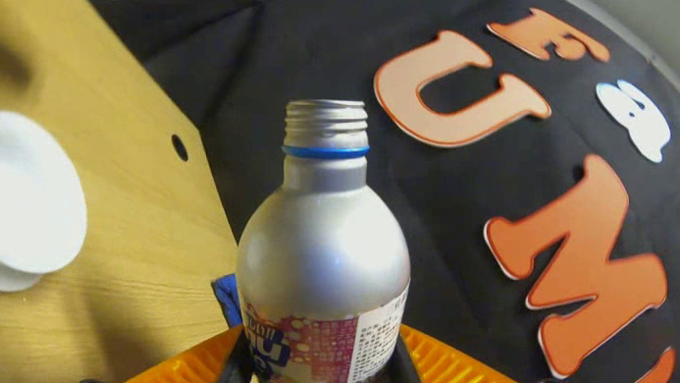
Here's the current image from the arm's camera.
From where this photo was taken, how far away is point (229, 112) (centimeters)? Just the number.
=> 55.6
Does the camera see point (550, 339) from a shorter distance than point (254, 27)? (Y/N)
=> Y
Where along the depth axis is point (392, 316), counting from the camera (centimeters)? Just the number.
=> 9.5
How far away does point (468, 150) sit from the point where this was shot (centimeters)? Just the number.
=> 46.9
